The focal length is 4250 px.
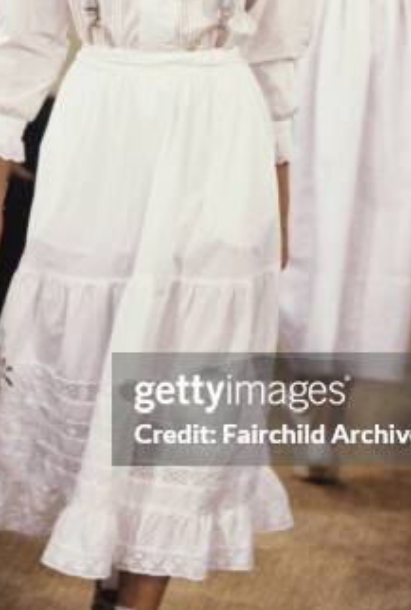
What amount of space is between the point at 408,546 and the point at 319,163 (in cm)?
105

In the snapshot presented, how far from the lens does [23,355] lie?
21.4ft

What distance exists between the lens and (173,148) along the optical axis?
632 centimetres

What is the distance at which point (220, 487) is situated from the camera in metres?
6.48

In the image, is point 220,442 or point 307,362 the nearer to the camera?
point 220,442

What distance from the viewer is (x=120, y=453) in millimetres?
6400

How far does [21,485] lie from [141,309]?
17.3 inches

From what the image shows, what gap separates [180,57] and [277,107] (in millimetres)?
395

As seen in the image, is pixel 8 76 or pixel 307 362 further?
pixel 307 362

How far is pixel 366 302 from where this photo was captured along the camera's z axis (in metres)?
9.23

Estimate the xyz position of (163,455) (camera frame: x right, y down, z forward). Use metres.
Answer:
(-0.06, 0.23, 6.42)

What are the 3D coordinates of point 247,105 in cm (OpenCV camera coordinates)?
(6, -30, 642)

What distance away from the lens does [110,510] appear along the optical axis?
6379mm

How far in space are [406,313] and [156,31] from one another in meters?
3.06

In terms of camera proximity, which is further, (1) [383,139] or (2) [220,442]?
(1) [383,139]

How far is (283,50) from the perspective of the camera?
6.63 metres

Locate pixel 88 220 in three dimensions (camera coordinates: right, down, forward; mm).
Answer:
(-176, -126, 6381)

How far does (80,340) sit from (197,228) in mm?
257

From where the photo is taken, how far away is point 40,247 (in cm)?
646

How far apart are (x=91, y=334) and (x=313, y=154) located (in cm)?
270

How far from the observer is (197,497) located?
6429 millimetres
